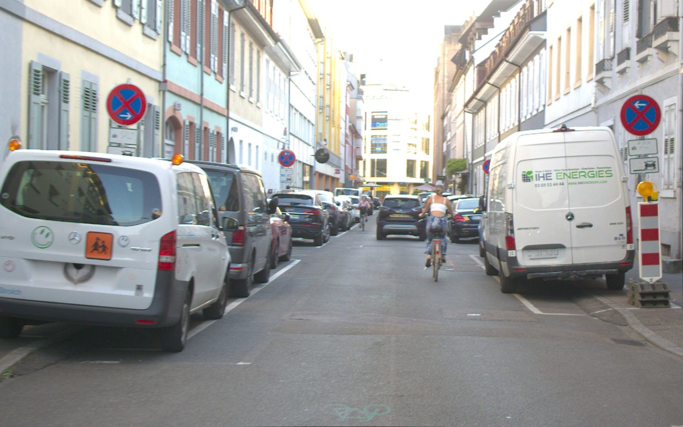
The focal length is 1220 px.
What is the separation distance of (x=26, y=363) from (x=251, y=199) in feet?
23.4

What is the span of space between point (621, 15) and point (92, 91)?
1735cm

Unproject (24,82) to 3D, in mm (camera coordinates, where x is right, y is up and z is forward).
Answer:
(-4774, 1903, 18468)

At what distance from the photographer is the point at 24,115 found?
18511mm

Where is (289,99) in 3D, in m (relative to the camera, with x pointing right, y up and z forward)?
(-2.45, 5.35, 59.78)

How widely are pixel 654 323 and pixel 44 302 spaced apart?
8482mm

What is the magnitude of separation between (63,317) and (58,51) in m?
9.99

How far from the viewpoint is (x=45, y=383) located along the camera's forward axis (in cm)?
1016

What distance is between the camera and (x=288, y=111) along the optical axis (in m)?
59.6

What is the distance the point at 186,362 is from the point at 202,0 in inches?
962

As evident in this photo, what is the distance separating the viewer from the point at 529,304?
18550 millimetres

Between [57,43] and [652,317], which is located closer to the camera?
[652,317]

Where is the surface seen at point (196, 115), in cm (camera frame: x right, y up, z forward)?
(-390, 253, 3333)

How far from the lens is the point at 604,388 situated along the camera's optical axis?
34.4 feet

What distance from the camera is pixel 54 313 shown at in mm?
11033

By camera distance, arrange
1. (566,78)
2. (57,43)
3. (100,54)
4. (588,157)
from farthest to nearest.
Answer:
(566,78) → (100,54) → (57,43) → (588,157)

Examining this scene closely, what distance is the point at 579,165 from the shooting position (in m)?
18.4

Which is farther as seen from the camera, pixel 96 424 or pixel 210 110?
pixel 210 110

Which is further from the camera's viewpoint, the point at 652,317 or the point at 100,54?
the point at 100,54

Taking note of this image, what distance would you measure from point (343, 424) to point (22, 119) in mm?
11415

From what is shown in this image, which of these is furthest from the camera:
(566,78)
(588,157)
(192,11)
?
(566,78)

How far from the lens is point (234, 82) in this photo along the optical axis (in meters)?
40.5

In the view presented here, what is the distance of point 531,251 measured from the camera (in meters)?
18.5
